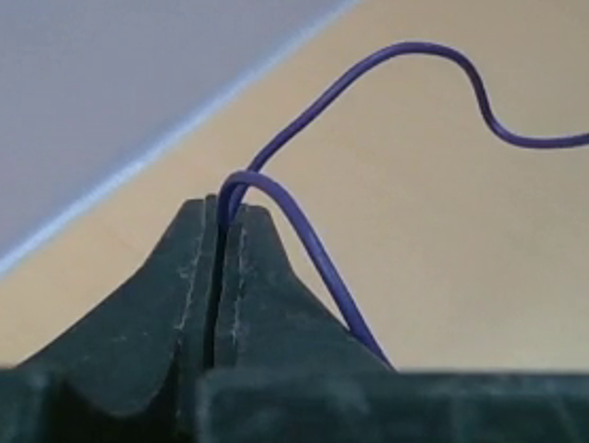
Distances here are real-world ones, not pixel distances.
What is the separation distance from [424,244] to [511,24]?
0.28 m

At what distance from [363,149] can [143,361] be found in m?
0.65

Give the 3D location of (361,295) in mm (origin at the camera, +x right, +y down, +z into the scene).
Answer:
(49, 54, 633)

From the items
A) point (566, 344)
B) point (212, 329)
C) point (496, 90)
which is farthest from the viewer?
point (496, 90)

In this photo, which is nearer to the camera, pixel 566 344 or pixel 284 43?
pixel 566 344

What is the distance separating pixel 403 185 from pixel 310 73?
16.6cm

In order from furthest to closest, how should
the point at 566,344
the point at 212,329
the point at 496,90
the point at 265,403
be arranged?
the point at 496,90 → the point at 566,344 → the point at 212,329 → the point at 265,403

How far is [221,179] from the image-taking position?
2.354 ft

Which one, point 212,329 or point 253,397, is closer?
point 253,397

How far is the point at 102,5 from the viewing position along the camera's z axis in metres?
0.62

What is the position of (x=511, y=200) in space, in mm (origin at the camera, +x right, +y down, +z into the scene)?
(174, -18, 676)

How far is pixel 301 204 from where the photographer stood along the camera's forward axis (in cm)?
69.3

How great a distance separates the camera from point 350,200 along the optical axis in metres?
0.69

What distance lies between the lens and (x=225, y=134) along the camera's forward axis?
2.462 ft

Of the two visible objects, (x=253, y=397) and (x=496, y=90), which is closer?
(x=253, y=397)

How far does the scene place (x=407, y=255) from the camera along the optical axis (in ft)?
2.13

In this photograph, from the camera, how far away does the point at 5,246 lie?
2.219 feet

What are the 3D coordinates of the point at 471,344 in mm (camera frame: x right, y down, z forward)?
(124, 85, 600)

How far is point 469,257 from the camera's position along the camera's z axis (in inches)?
25.37

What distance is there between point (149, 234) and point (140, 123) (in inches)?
4.03

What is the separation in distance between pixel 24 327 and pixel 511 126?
1.437 feet

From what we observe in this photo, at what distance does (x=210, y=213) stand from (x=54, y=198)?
587 millimetres

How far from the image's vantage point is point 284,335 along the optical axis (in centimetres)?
8.7
